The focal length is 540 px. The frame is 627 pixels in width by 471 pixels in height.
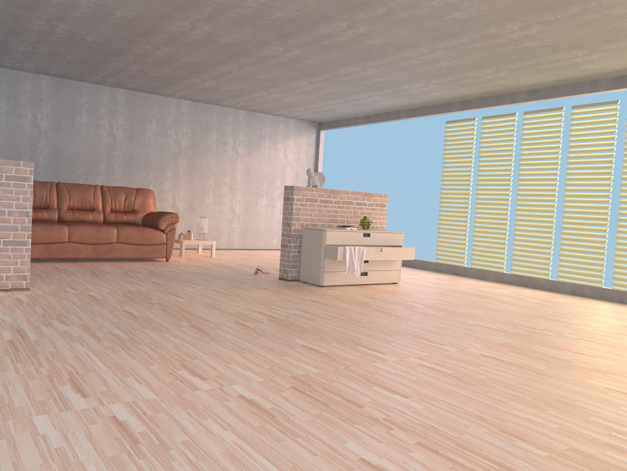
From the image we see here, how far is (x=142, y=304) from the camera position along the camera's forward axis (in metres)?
4.21

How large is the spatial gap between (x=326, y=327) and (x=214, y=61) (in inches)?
155

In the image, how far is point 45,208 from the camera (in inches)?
273

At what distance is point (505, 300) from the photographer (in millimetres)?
5563

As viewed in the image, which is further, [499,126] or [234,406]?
[499,126]

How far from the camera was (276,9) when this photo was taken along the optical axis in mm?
4572

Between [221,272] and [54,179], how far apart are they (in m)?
3.30

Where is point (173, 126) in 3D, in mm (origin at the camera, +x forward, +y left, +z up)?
(8859, 2283, 1783)

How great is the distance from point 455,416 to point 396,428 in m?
0.32

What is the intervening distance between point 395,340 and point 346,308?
110 cm

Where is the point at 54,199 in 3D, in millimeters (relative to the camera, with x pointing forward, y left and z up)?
(6959, 3316, 467)

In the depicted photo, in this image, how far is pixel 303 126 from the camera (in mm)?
10330

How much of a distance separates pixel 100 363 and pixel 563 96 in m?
6.00

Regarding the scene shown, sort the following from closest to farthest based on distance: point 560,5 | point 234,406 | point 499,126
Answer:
1. point 234,406
2. point 560,5
3. point 499,126

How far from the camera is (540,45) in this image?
200 inches

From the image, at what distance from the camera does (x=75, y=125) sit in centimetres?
800

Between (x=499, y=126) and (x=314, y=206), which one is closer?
(x=314, y=206)

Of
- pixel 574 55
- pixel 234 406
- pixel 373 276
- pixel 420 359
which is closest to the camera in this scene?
pixel 234 406

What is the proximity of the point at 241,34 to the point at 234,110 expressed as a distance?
4.23 meters

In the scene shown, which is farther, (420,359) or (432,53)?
(432,53)

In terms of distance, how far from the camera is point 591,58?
5.39 m

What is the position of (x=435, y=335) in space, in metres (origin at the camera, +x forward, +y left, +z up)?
(3.74, -0.84, -0.69)

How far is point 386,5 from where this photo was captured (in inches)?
171
